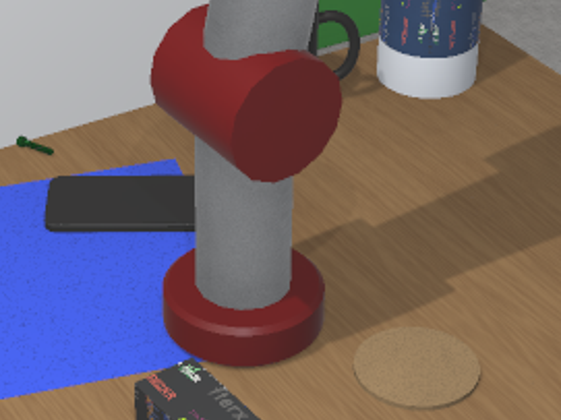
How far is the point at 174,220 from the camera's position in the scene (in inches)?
50.95

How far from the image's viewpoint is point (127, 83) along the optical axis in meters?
1.832

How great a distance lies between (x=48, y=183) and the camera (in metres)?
1.350

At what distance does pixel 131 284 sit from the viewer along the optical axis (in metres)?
1.238
